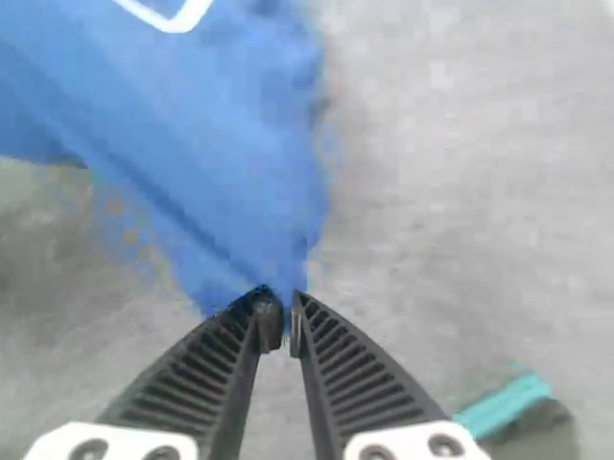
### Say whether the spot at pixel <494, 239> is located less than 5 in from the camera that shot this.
Nope

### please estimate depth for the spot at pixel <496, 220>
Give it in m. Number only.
0.326

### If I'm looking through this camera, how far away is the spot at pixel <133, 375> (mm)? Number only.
279

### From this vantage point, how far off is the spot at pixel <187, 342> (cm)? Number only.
10.1

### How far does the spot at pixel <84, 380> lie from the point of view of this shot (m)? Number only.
0.273

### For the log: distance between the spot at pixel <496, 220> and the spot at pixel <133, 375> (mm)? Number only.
275

